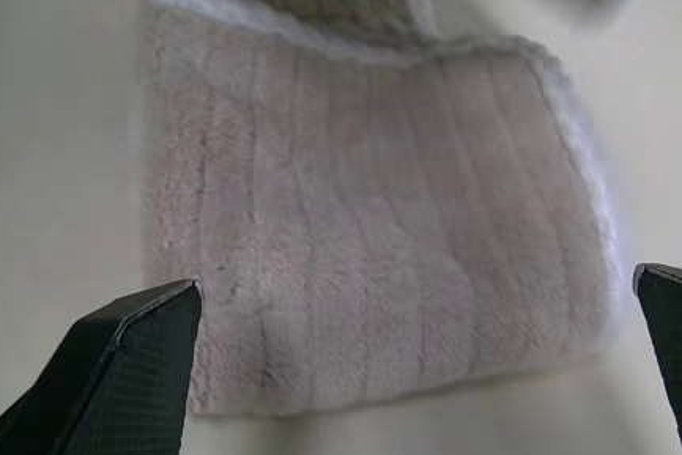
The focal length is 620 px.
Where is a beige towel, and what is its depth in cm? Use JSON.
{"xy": [389, 213], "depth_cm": 16.0}
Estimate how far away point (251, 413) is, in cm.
13.2
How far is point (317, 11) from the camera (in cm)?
19.7
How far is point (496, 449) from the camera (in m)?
0.143
